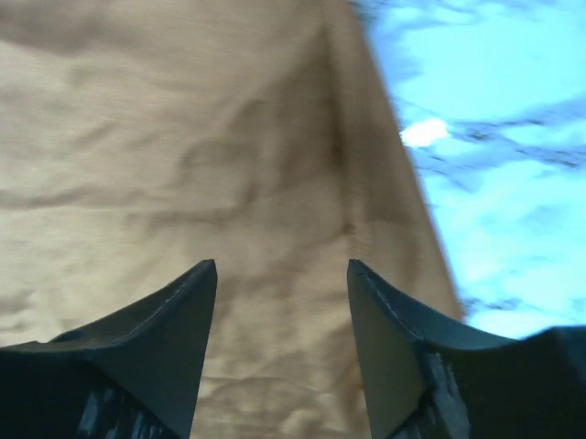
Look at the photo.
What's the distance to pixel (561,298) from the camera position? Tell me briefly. Around 191 millimeters.
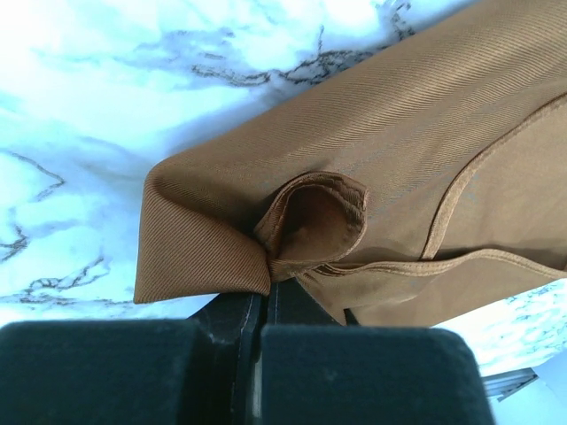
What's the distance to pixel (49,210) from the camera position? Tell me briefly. Around 105 millimeters.
